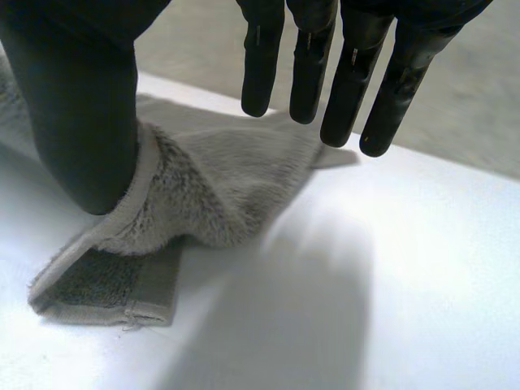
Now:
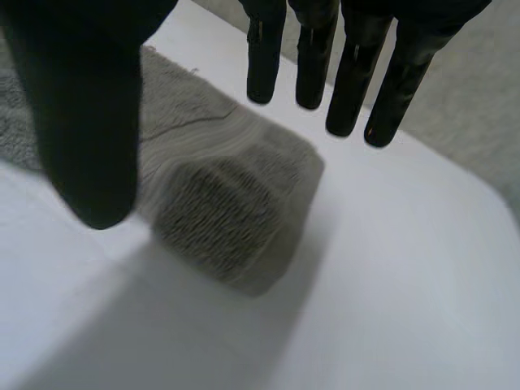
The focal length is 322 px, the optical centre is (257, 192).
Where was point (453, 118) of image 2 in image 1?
[508, 140]
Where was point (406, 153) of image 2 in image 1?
[474, 187]
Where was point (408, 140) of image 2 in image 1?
[468, 173]
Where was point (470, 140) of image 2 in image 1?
out of view
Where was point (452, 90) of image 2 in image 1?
[498, 115]
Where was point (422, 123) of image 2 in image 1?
[476, 153]
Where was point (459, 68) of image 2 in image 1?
[500, 93]
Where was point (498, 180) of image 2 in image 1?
out of view
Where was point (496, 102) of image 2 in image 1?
out of view
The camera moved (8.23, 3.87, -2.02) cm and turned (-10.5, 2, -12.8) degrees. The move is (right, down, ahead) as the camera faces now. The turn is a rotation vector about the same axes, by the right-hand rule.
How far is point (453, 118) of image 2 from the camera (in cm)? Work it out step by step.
In image 1: (508, 140)
Lens distortion: small
Without the rotation = (508, 140) rotated by (10.5, -2, 12.8) degrees = (510, 137)
Disparity in x = 510 - 453 = 57 px
Pixels from centre = 510 - 257 = 253 px
Depth = (focal length * move right - pixels from centre * move ahead) / disparity = (322 * 8.23 - 253 * (-2.02)) / 57 = (2650.06 - (-511.06)) / 57 = 3161.12 / 57 = 55.5 cm
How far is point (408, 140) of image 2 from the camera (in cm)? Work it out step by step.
In image 1: (468, 173)
Lens distortion: small
Without the rotation = (468, 173) rotated by (10.5, -2, 12.8) degrees = (461, 160)
Disparity in x = 461 - 408 = 53 px
Pixels from centre = 461 - 257 = 204 px
Depth = (focal length * move right - pixels from centre * move ahead) / disparity = (322 * 8.23 - 204 * (-2.02)) / 53 = (2650.06 - (-412.08)) / 53 = 3062.14 / 53 = 57.8 cm
